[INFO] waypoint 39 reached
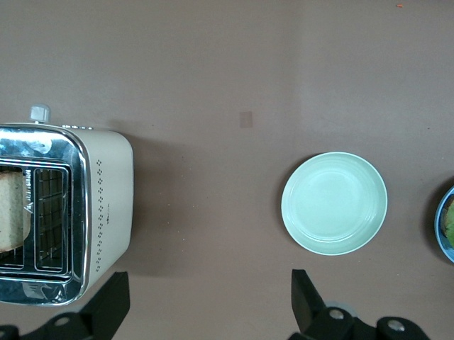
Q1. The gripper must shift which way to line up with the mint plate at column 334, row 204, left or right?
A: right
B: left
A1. A

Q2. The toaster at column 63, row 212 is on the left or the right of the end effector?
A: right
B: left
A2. B

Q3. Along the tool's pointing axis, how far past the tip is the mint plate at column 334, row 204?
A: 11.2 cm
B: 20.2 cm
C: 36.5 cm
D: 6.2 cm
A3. C

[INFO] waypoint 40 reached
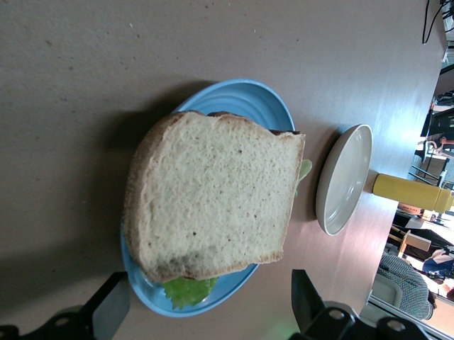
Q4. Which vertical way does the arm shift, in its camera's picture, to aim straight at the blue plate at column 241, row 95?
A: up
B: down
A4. A

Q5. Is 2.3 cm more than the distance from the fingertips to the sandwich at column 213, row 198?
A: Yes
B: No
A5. B

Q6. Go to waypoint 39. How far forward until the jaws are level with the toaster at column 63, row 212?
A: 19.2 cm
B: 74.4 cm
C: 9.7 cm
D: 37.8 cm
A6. A

